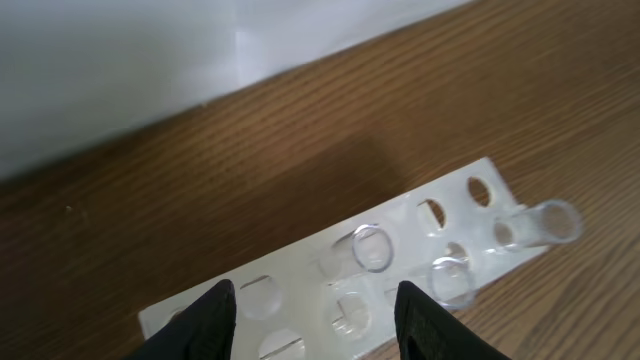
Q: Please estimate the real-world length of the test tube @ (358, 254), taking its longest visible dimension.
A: roughly 1.4 in
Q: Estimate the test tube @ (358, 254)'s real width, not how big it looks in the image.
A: roughly 0.7 in
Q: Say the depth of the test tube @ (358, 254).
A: roughly 5.8 in
